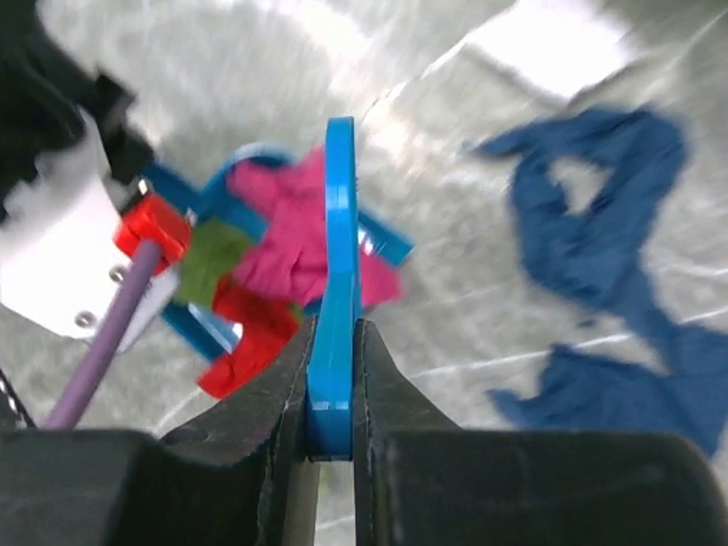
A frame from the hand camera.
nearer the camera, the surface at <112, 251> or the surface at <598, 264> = the surface at <112, 251>
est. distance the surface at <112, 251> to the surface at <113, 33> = 9.4 inches
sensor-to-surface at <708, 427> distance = 12.5 inches
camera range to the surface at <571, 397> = 12.7 inches
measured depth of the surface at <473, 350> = 13.1 inches
